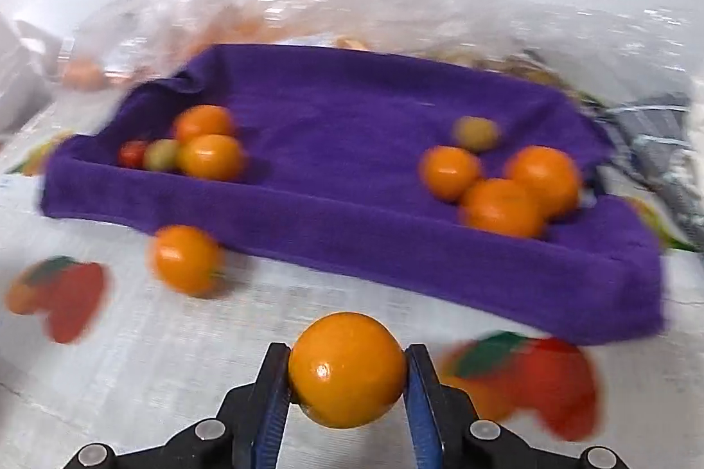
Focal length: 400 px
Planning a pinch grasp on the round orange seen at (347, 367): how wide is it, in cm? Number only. 3.2
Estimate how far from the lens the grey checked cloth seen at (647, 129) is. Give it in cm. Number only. 25.2
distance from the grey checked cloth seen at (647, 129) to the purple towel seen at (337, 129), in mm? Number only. 263
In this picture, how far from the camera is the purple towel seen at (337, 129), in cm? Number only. 27.6
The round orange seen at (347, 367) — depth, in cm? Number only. 10.0
